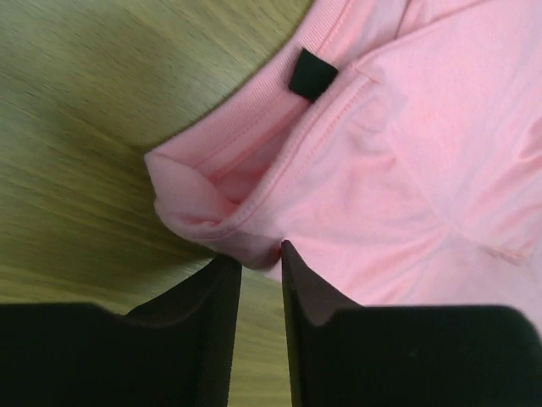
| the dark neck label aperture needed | 0.6 in |
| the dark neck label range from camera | 5.0 in |
